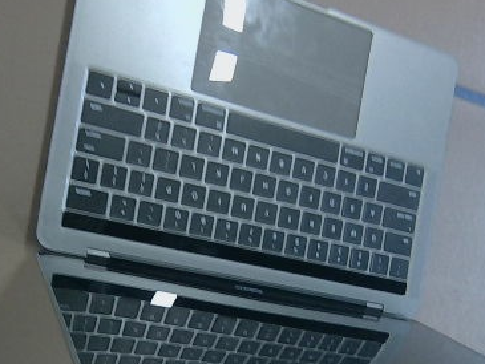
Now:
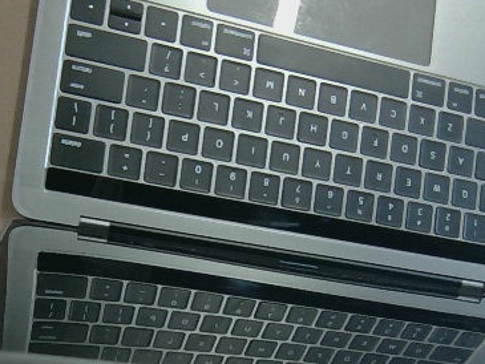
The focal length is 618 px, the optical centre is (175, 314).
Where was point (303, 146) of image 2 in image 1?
[257, 200]
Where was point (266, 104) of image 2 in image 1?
[231, 167]
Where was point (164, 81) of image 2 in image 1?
[155, 147]
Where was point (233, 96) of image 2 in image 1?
[206, 159]
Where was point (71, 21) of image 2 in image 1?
[86, 97]
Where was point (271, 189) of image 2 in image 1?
[231, 232]
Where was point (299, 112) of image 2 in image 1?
[255, 173]
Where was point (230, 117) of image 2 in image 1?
[204, 176]
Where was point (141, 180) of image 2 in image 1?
[134, 222]
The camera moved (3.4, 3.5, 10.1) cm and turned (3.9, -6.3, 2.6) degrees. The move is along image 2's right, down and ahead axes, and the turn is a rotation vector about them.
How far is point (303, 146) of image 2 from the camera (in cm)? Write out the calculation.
Match in image 1: (257, 200)
Lens distortion: small
Without the rotation = (257, 200) rotated by (-3.9, 6.3, -2.6) degrees = (322, 236)
Shift in y = 236 - 146 = 90 px
Pixels from centre = 236 - 314 = -78 px
Depth = (focal length × move down - pixels from centre × move ahead) / shift = (618 × 3.5 - (-78) × 10.1) / 90 = (2163 - (-787.8)) / 90 = 2950.8 / 90 = 32.8 cm
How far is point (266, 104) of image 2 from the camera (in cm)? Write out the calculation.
Match in image 1: (231, 167)
Lens distortion: small
Without the rotation = (231, 167) rotated by (-3.9, 6.3, -2.6) degrees = (293, 205)
Shift in y = 205 - 104 = 101 px
Pixels from centre = 205 - 314 = -109 px
Depth = (focal length × move down - pixels from centre × move ahead) / shift = (618 × 3.5 - (-109) × 10.1) / 101 = (2163 - (-1100.9)) / 101 = 3263.9 / 101 = 32.3 cm
